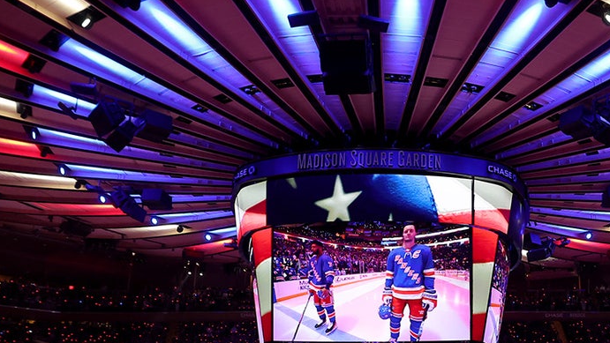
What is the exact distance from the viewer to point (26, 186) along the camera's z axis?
26.3 meters

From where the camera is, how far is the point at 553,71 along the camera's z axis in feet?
51.5

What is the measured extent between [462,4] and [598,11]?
2.39m

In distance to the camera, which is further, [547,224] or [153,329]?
[153,329]

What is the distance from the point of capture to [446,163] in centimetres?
1987

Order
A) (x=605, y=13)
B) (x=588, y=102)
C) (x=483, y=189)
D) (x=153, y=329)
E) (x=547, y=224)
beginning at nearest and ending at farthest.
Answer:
(x=605, y=13)
(x=588, y=102)
(x=483, y=189)
(x=547, y=224)
(x=153, y=329)

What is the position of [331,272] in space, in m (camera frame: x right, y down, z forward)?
(0.71, 2.68, 20.31)

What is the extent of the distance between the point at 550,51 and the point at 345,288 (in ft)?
27.9

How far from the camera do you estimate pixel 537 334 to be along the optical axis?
1741 inches

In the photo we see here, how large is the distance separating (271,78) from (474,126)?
569cm

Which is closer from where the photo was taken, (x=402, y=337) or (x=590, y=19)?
(x=590, y=19)

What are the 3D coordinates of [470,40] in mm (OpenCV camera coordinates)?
(3218, -2556, 14654)

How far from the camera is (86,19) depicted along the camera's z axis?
14397mm

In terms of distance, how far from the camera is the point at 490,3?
13184 millimetres

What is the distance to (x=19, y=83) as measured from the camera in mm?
17830

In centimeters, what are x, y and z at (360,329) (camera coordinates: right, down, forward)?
(146, 416, 1997)

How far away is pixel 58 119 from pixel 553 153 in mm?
12741

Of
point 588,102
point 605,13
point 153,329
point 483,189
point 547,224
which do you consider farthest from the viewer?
point 153,329

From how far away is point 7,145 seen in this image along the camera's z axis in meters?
22.2

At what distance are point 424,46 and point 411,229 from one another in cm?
669

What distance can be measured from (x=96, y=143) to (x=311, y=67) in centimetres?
744

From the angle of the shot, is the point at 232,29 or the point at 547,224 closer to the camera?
the point at 232,29

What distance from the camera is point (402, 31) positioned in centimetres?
1455
